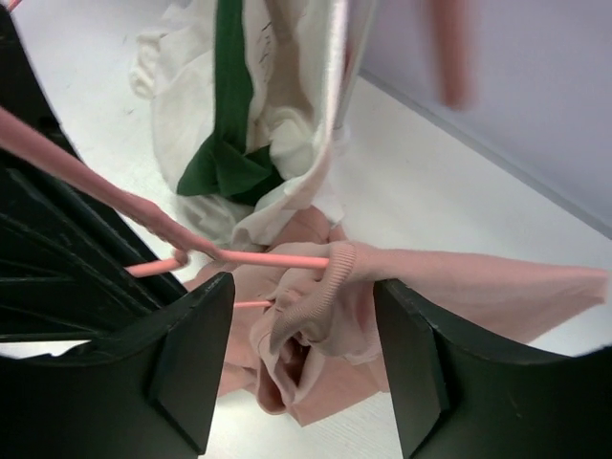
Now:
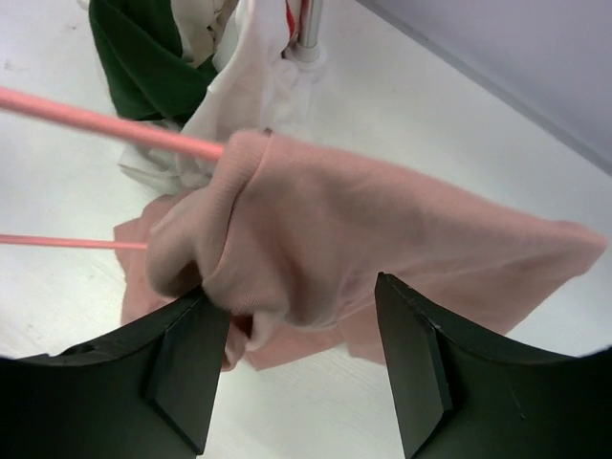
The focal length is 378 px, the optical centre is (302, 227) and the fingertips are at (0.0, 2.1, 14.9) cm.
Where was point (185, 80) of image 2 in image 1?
[254, 177]
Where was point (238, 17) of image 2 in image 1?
[316, 145]
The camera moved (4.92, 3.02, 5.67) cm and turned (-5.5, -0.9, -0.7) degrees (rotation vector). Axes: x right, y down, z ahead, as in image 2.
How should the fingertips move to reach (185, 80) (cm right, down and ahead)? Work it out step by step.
In image 1: (254, 177)
Lens distortion: small
With the camera's turn undone = (254, 177) rotated by (5.5, 0.9, 0.7) degrees = (260, 139)
Shift in x = 260 - 185 = 75 px
Pixels from centre = 260 - 302 = -42 px
Depth = (focal length × move right - pixels from centre × move ahead) / shift = (378 × 4.92 - (-42) × 5.67) / 75 = (1859.76 - (-238.14)) / 75 = 2097.9 / 75 = 28.0 cm
Right of the camera = (x - centre x) × depth / focal length = (185 - 302) × 28.0 / 378 = -8.7 cm
Down from the camera = (y - centre y) × depth / focal length = (80 - 227) × 28.0 / 378 = -10.9 cm
From the fingertips = (right, down, depth) - fingertips = (-8.7, -10.9, 28.0) - (0.0, 2.1, 14.9) = (-8.7, -13.0, 13.1) cm
Between the fingers? no
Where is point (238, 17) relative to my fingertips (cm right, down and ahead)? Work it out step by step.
In image 1: (316, 145)
Lens distortion: small
With the camera's turn undone = (316, 145) rotated by (5.5, 0.9, 0.7) degrees = (324, 106)
Shift in y = 106 - 17 = 89 px
Pixels from centre = 106 - 227 = -121 px
Depth = (focal length × move down - pixels from centre × move ahead) / shift = (378 × 3.02 - (-121) × 5.67) / 89 = (1141.56 - (-686.07)) / 89 = 1827.63 / 89 = 20.5 cm
Right of the camera ≈ -3.5 cm
Down from the camera ≈ -11.5 cm
From the fingertips = (right, down, depth) - fingertips = (-3.5, -11.5, 20.5) - (0.0, 2.1, 14.9) = (-3.5, -13.6, 5.6) cm
Between the fingers? no
